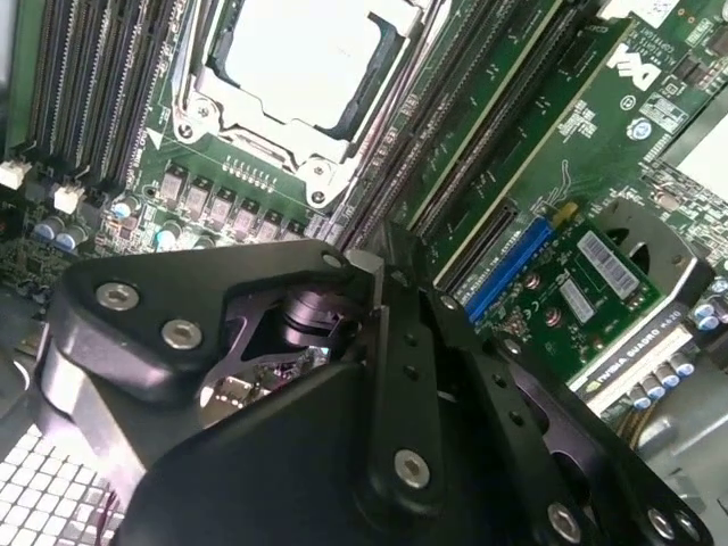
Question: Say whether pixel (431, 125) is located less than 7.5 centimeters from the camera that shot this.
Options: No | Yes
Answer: No

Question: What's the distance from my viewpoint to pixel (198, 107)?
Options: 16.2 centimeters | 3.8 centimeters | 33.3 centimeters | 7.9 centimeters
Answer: 16.2 centimeters

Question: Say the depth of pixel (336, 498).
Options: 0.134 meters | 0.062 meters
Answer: 0.062 meters

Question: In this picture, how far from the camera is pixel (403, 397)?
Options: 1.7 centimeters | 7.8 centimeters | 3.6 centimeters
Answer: 7.8 centimeters

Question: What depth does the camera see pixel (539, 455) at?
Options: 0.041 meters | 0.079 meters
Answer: 0.079 meters

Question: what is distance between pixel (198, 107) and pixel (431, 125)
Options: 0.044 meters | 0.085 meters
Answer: 0.085 meters

